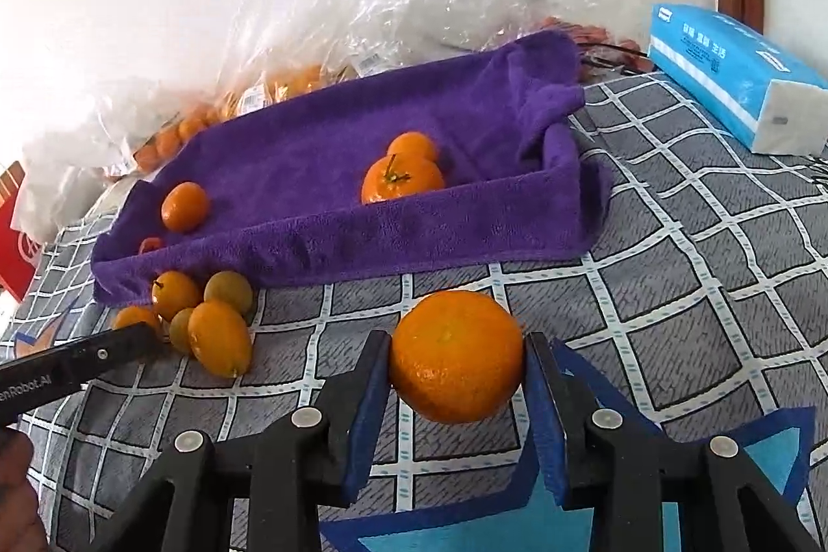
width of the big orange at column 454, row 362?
approximately 0.037 metres
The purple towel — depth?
approximately 0.295 metres
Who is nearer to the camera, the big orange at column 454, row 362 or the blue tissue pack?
the big orange
